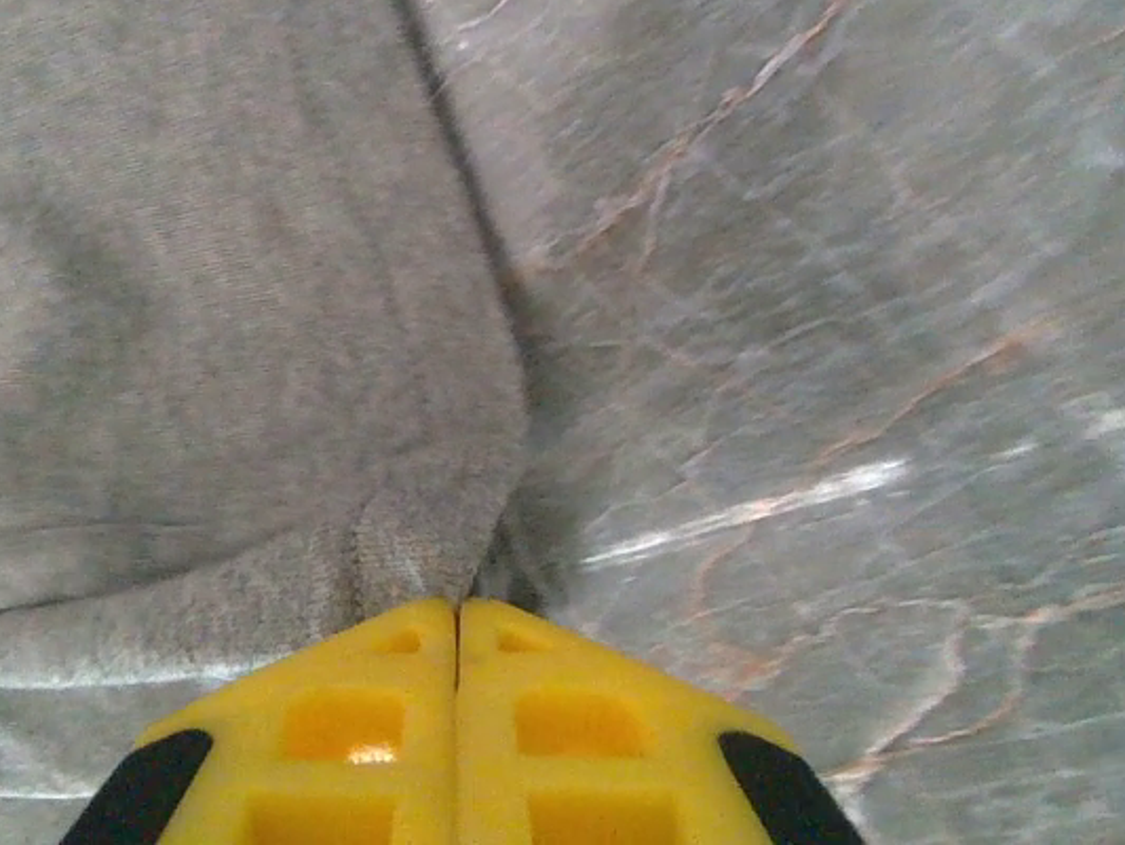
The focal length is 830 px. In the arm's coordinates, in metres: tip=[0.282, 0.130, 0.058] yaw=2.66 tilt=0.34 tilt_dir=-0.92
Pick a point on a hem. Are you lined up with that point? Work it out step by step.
Hem: pixel (414, 550)
Going straight down, the gripper lands at: (549, 473)
Offset right in the image: about -0.016 m
Offset up in the image: about -0.007 m
Image right, in the arm's axes = (cos(yaw), sin(yaw)) = (cos(2.66), sin(2.66)) = (-0.886, 0.463)
Image up, in the arm's axes = (-sin(yaw), cos(yaw)) = (-0.463, -0.886)
Move = offset right * image right + offset up * image up = -0.016 * (-0.886, 0.463) + (-0.007) * (-0.463, -0.886) = (0.017, -0.001) m
Target = tip + move = (0.282, 0.130) + (0.017, -0.001) = (0.299, 0.129) m
Length of the move = sqrt(0.017^2 + (-0.001)^2) = 0.017 m
Lined up (within 0.02 m)? 0.017 < 0.02, so yes
